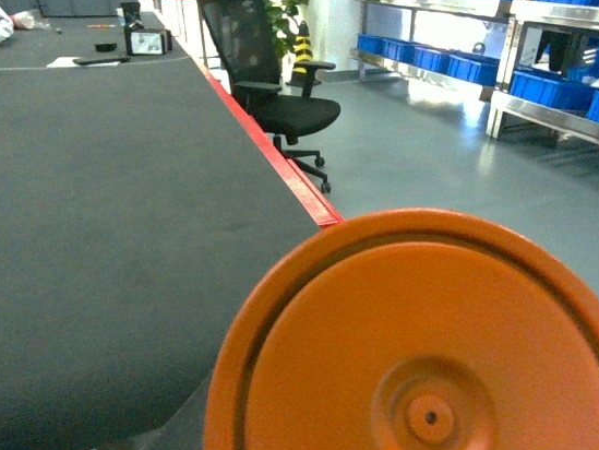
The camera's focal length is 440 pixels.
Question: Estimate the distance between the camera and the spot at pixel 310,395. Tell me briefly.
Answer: Close to 2.9 inches.

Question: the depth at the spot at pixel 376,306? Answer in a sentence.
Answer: I'd estimate 3.0 inches.

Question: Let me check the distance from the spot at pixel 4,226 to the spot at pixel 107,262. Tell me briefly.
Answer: Around 7.1 inches.

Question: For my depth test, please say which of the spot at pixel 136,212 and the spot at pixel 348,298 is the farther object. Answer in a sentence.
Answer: The spot at pixel 136,212 is further away.

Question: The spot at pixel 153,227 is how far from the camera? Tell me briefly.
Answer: 22.6 inches from the camera.

